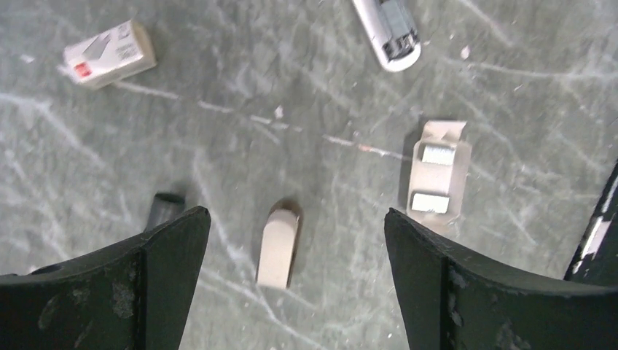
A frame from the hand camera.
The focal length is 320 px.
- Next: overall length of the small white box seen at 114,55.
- My estimate is 0.060 metres.
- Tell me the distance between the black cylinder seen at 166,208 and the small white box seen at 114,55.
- Straight line: 0.114 metres.
